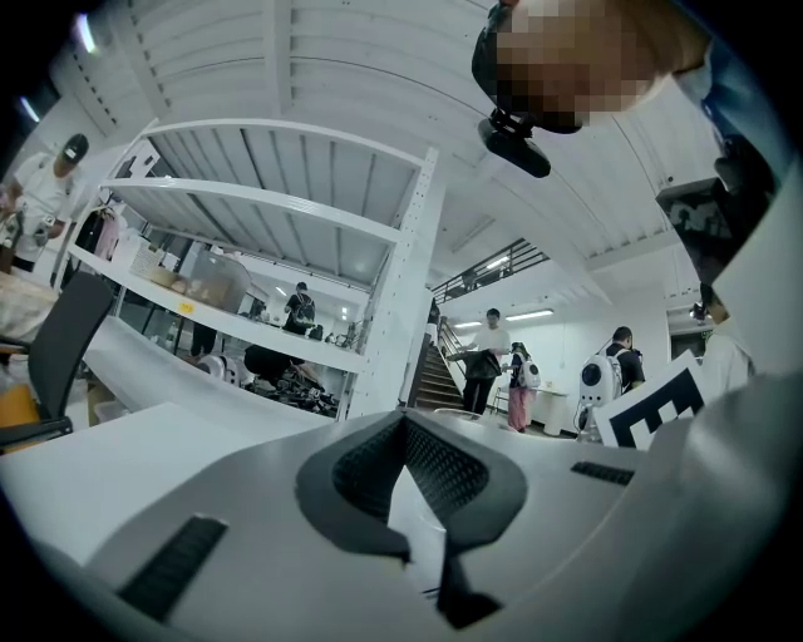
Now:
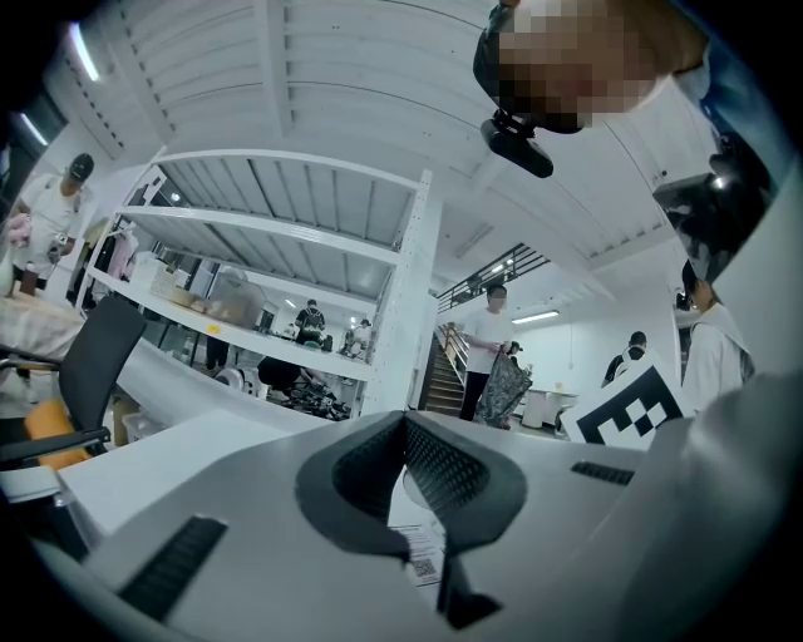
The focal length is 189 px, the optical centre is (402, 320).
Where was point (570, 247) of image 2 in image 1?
[570, 246]
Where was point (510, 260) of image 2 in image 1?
[506, 257]
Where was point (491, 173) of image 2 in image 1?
[495, 164]
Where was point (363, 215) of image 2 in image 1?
[360, 191]
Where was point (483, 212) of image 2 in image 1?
[486, 203]
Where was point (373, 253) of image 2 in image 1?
[370, 229]
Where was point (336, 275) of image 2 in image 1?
[328, 256]
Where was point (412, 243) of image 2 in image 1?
[414, 221]
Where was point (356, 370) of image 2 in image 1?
[347, 361]
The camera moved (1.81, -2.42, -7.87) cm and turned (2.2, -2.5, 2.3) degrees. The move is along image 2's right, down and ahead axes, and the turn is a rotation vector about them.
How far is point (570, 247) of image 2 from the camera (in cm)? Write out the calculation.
Same point in image 1: (570, 246)
Lens distortion: too large to triangulate
Depth by eye ~ 183.0 cm
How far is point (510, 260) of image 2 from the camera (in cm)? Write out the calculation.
Same point in image 1: (506, 257)
Lens distortion: too large to triangulate
Depth by eye ~ 380.5 cm
